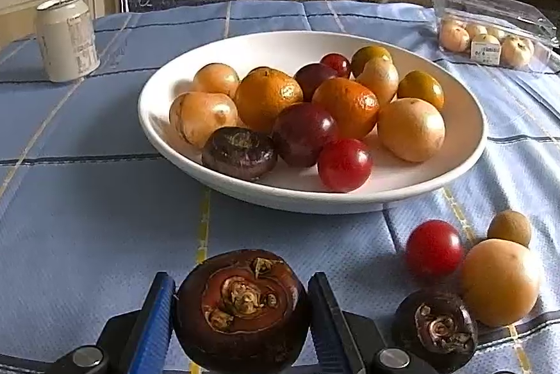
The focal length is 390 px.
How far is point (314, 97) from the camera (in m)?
0.259
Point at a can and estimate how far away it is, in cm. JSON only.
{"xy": [64, 25], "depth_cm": 35.7}
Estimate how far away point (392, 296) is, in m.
0.181
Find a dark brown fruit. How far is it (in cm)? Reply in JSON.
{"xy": [241, 312], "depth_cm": 10.8}
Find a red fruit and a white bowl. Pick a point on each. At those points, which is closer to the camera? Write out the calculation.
Red fruit: pixel (345, 161), depth ≈ 21.2 cm
White bowl: pixel (263, 48), depth ≈ 37.1 cm
Comparison: 21.2 < 37.1
Answer: red fruit
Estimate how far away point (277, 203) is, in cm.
20.0
